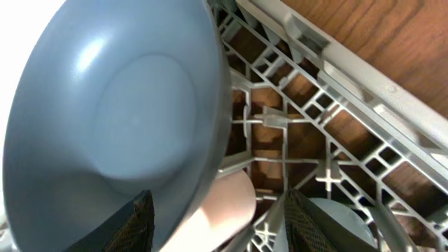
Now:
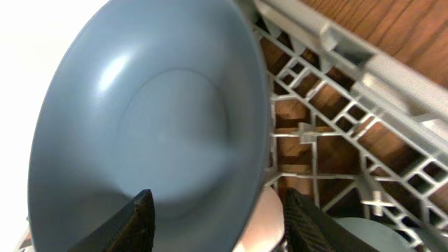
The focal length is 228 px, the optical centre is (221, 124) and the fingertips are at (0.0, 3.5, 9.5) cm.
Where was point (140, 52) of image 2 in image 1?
[115, 37]
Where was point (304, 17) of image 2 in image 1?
[270, 6]
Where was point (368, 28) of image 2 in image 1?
[340, 20]
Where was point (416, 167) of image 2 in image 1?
[374, 152]
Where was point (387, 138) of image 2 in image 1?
[352, 126]
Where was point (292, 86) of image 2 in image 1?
[267, 74]
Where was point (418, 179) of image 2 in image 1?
[374, 163]
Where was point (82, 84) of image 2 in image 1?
[59, 66]
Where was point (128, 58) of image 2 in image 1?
[104, 42]
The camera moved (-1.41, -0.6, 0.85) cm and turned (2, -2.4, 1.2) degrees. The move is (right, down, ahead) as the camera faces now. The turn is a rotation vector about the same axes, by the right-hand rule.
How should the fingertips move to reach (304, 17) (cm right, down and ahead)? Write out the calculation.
In image 1: (270, 6)
Lens distortion: small
Corrected for the turn = (270, 6) rotated by (-2, 2.4, -1.2) degrees = (277, 14)
Disparity in x = 277 - 304 = -27 px
Pixels from centre = 277 - 221 = 56 px
Depth = (focal length · move right - pixels from centre · move ahead) / disparity = (228 · (-1.41) - 56 · 0.85) / (-27) = (-321.48 - 47.6) / (-27) = -369.08 / (-27) = 13.7 cm
Right of the camera = (x - centre x) · depth / focal length = (304 - 221) · 13.7 / 228 = 5.0 cm
Down from the camera = (y - centre y) · depth / focal length = (17 - 124) · 13.7 / 228 = -6.4 cm
Offset = (right, down, depth) - fingertips = (5.0, -6.4, 13.7) - (0.0, 3.5, 9.5) = (5.0, -9.9, 4.2) cm
Between the fingers? no
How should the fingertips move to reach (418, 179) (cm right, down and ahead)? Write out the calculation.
In image 1: (374, 163)
Lens distortion: small
Corrected for the turn = (374, 163) rotated by (-2, 2.4, -1.2) degrees = (390, 169)
Disparity in x = 390 - 418 = -28 px
Pixels from centre = 390 - 221 = 169 px
Depth = (focal length · move right - pixels from centre · move ahead) / disparity = (228 · (-1.41) - 169 · 0.85) / (-28) = (-321.48 - 143.65) / (-28) = -465.13 / (-28) = 16.6 cm
Right of the camera ≈ 14.5 cm
Down from the camera ≈ 4.0 cm
Offset = (right, down, depth) - fingertips = (14.5, 4.0, 16.6) - (0.0, 3.5, 9.5) = (14.5, 0.5, 7.1) cm
Between the fingers? no
